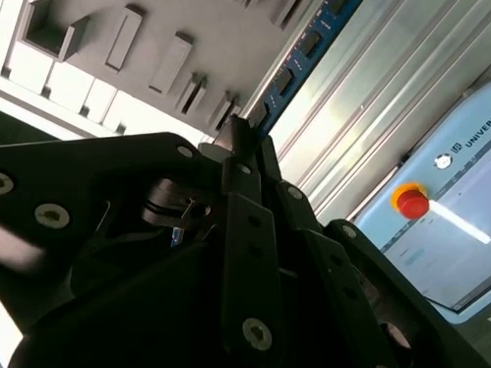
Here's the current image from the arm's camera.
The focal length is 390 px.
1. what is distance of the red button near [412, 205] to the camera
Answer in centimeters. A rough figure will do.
Looks like 38 centimeters.
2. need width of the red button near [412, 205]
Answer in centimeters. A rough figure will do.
roughly 3 centimeters
